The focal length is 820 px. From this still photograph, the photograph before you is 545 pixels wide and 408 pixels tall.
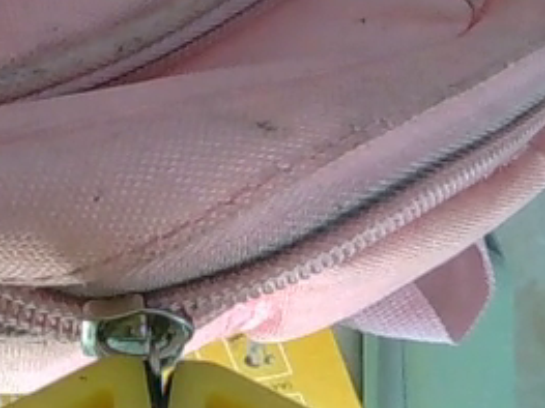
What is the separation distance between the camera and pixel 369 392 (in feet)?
1.373

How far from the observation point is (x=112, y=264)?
10.2 centimetres

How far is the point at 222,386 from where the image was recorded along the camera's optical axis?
0.087 m

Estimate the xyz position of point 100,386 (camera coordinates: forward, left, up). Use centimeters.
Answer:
(8.5, 1.8, -1.9)

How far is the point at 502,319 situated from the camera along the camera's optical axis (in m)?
0.431

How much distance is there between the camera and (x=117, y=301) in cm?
10.4

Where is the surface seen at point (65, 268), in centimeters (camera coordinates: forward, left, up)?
(9.9, 2.5, -0.8)

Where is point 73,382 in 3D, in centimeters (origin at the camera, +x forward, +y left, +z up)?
(8.4, 2.1, -1.8)

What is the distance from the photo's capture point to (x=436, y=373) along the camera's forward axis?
1.342 feet

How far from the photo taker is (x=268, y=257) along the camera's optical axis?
4.45 inches

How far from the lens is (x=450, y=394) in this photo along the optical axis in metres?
0.414

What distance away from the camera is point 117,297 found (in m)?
0.104
